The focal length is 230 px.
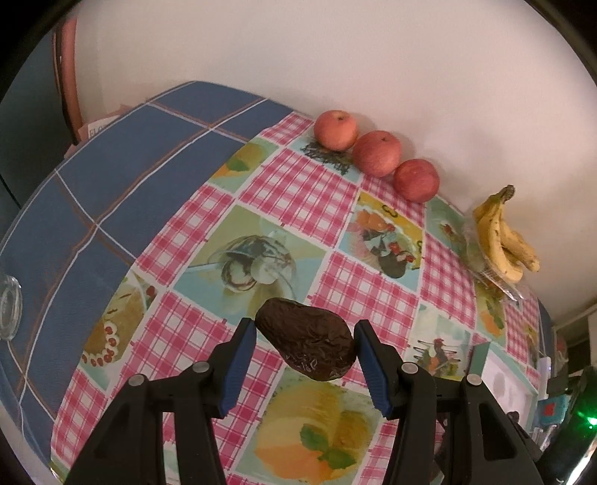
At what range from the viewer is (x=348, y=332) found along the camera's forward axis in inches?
4.18

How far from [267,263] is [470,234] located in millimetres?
319

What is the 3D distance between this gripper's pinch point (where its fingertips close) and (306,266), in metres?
0.11

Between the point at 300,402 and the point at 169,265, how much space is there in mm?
175

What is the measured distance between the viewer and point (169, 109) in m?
0.30

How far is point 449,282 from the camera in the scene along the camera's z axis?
28.3 centimetres

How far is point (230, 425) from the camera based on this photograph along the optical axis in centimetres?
14.9

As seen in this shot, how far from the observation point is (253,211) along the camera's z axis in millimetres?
245

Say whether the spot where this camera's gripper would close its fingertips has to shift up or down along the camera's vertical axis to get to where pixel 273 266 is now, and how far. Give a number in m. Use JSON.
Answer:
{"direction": "up", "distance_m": 0.031}

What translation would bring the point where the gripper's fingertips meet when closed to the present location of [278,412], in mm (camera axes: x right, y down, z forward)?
(-20, 94, 35)

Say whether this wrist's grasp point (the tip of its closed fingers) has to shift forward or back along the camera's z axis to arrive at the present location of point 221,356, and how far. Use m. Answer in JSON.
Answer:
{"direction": "back", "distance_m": 0.052}

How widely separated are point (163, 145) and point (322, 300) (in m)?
0.30

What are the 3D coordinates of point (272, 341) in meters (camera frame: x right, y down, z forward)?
(-0.015, 0.040, 0.111)

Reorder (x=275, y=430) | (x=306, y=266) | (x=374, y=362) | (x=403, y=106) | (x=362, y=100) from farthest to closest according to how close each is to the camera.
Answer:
(x=362, y=100)
(x=403, y=106)
(x=306, y=266)
(x=275, y=430)
(x=374, y=362)

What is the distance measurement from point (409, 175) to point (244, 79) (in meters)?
0.38

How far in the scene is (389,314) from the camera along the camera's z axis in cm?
23.8

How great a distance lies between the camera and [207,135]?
0.28 metres

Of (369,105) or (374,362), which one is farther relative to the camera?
(369,105)

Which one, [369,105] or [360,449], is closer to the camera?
[360,449]

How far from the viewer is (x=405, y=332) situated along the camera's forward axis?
0.767 ft

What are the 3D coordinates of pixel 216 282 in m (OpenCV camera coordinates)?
(-0.079, 0.019, 0.201)

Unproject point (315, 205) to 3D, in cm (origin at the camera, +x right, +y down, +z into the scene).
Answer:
(1.6, -6.9, 27.0)

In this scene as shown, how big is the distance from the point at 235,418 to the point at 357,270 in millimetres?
194

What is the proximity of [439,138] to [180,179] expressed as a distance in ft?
1.38

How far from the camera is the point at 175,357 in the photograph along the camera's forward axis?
16.1 cm

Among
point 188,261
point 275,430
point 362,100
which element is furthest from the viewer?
point 362,100

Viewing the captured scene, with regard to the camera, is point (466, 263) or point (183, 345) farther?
point (466, 263)
